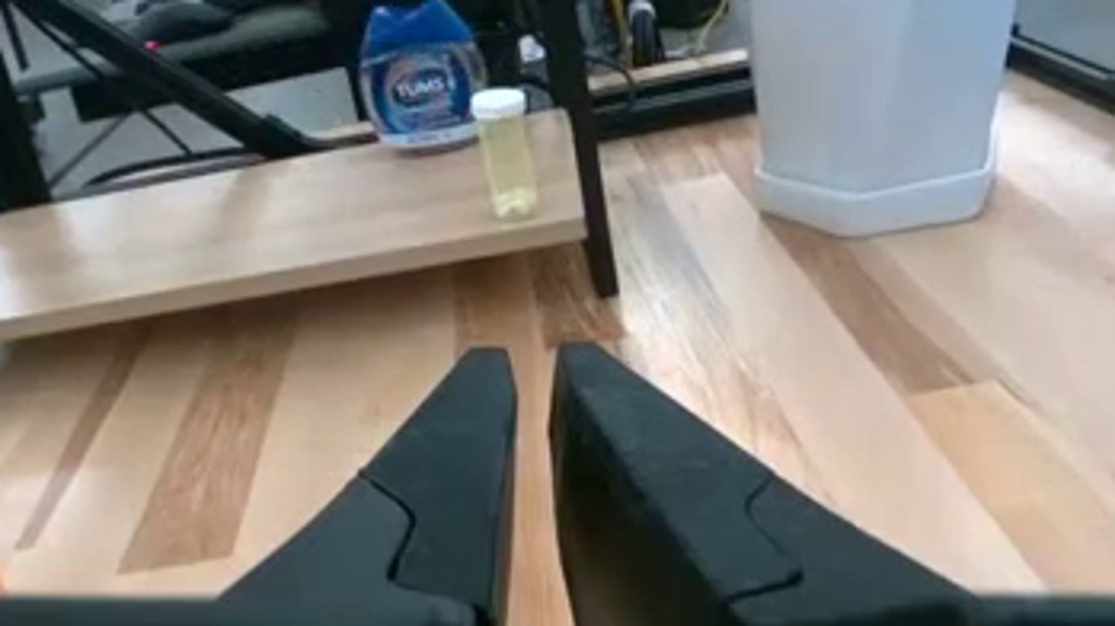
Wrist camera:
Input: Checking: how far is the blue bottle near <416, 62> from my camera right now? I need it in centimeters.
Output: I'd estimate 69.4 centimeters.
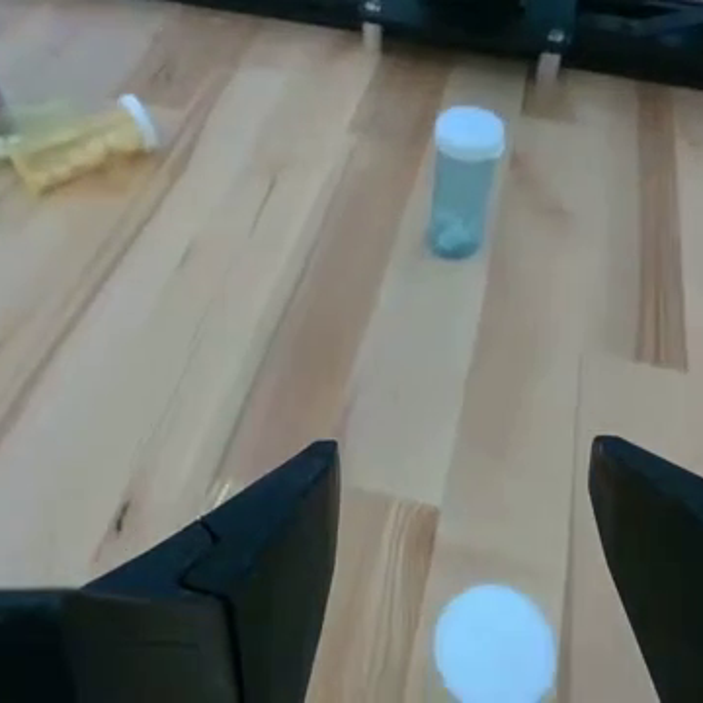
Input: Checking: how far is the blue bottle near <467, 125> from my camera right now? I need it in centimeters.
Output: I'd estimate 24.5 centimeters.
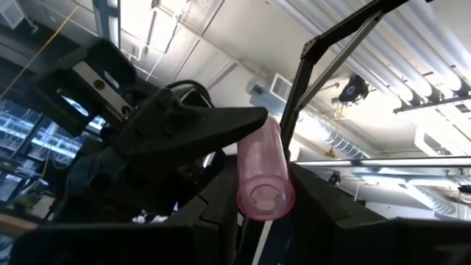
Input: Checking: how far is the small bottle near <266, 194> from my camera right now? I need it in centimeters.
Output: I'd estimate 9.0 centimeters.
